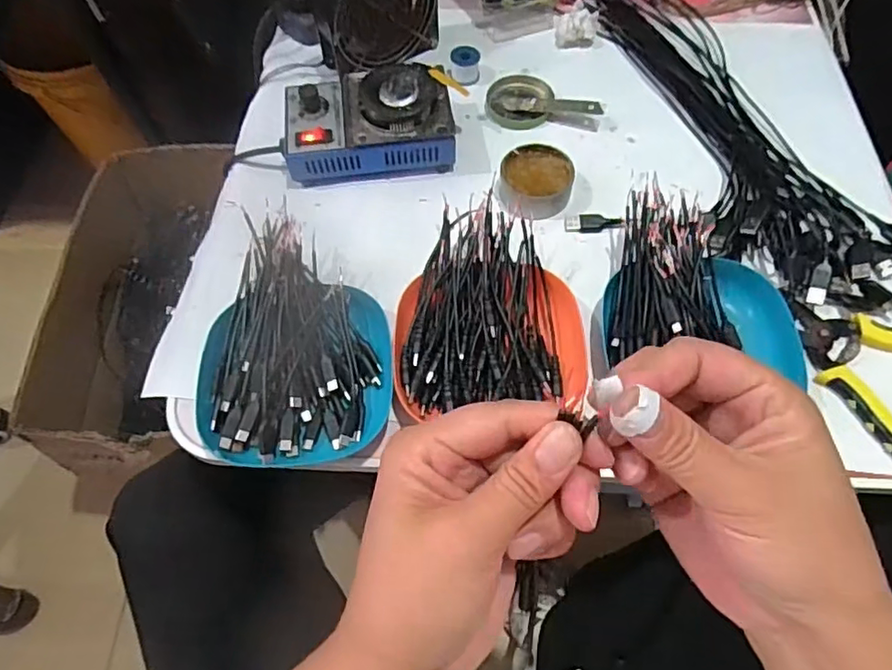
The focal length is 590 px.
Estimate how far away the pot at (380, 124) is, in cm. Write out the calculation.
Opposite edges: (282, 142), (455, 124)
Physical size: about 16.0 cm
Apparent size = sqrt((455 - 282)^2 + (142 - 124)^2) = 174 px
Distance = focal length * physical size / apparent size = 590 * 16.0 / 174 = 54.3 cm
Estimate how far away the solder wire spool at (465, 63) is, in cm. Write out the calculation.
Opposite edges: (465, 45), (465, 86)
Physical size: about 4.2 cm
Apparent size = 86 - 45 = 41 px
Distance = focal length * physical size / apparent size = 590 * 4.2 / 41 = 60.4 cm
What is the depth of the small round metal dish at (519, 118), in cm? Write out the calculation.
Opposite edges: (485, 96), (554, 96)
Physical size: about 6.9 cm
Apparent size = 554 - 485 = 69 px
Distance = focal length * physical size / apparent size = 590 * 6.9 / 69 = 59.0 cm
